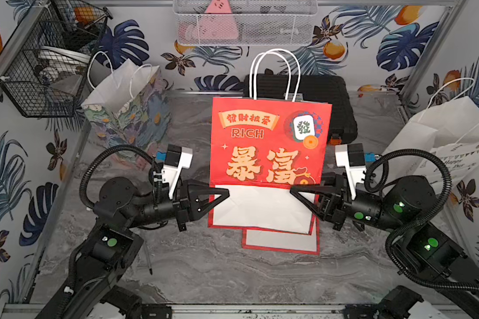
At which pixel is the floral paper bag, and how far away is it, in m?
(130, 100), 0.857 m
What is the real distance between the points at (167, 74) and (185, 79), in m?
0.071
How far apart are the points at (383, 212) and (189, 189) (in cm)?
34.0
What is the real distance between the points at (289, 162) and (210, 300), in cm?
43.7
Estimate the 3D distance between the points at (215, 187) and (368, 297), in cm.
51.4
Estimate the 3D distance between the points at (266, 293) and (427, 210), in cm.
47.7
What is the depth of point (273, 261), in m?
0.859
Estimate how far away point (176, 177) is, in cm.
58.1
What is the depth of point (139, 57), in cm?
116.7
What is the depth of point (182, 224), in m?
0.576
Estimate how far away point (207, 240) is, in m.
0.895
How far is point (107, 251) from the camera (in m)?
0.547
